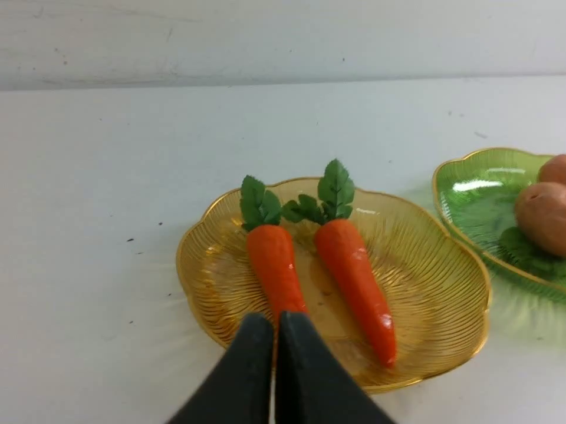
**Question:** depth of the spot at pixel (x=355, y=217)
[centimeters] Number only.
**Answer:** 51.7

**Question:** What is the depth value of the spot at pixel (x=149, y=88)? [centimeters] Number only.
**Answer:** 76.2

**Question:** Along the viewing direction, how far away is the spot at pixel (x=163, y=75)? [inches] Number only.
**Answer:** 29.2

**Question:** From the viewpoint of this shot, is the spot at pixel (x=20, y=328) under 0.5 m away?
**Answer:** yep

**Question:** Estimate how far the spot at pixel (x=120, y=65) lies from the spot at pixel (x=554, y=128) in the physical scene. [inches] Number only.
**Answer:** 25.2

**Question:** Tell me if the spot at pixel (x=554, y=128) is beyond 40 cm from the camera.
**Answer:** yep

